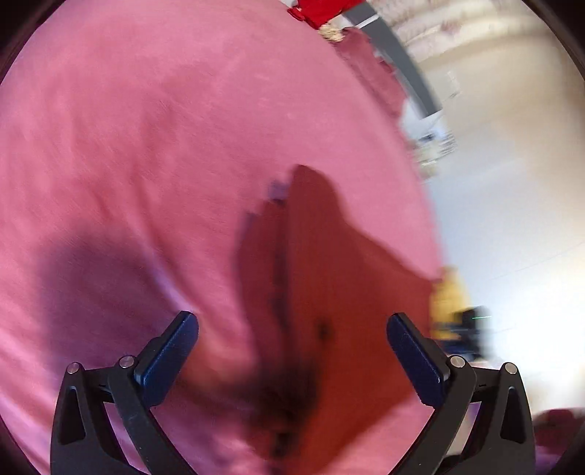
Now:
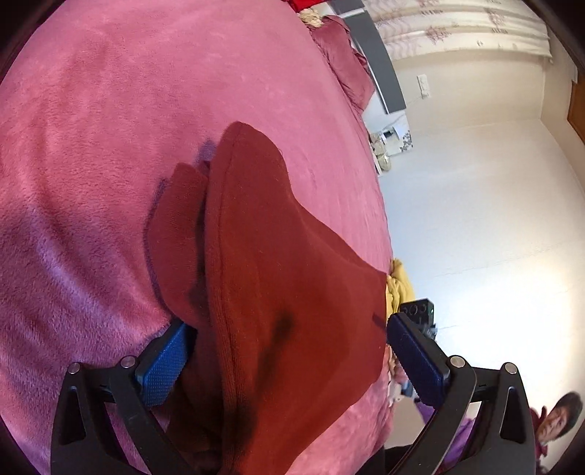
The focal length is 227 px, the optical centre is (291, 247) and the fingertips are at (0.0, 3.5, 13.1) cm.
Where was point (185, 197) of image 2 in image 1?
[266, 228]
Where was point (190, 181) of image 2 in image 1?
[269, 215]
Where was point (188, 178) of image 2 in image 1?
[267, 213]
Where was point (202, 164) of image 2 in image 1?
[275, 201]
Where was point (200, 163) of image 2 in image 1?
[273, 200]
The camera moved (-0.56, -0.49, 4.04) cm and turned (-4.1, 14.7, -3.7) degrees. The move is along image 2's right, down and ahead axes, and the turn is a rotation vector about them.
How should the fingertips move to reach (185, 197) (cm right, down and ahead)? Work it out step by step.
Same point in image 1: (266, 228)
Lens distortion: too large to triangulate
Depth ≈ 11.1 cm
Right of the camera ≈ -5.7 cm
Down from the camera ≈ -2.7 cm
Offset = (right, down, depth) − fingertips = (-5.7, -2.7, 11.1) − (0.0, 3.5, 13.1) = (-5.7, -6.2, -2.0) cm
If I closed now, would that point be between the fingertips? no
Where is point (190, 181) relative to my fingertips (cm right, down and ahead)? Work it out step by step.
Same point in image 1: (269, 215)
Lens distortion: too large to triangulate
Depth ≈ 11.4 cm
Right of the camera ≈ -5.7 cm
Down from the camera ≈ -3.7 cm
Offset = (right, down, depth) − fingertips = (-5.7, -3.7, 11.4) − (0.0, 3.5, 13.1) = (-5.7, -7.2, -1.7) cm
If I closed now, would that point be between the fingertips? no
